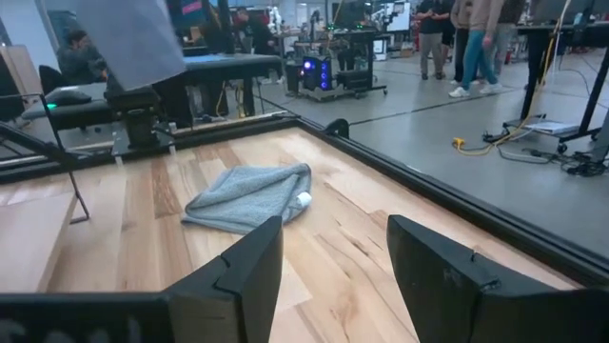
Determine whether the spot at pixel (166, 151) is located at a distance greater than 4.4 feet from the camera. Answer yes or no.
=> no
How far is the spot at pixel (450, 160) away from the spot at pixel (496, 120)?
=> 4.4 feet or so.
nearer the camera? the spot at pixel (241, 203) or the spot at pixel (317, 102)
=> I'd say the spot at pixel (241, 203).
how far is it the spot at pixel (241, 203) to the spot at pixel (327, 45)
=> About 15.7 feet, straight-line.
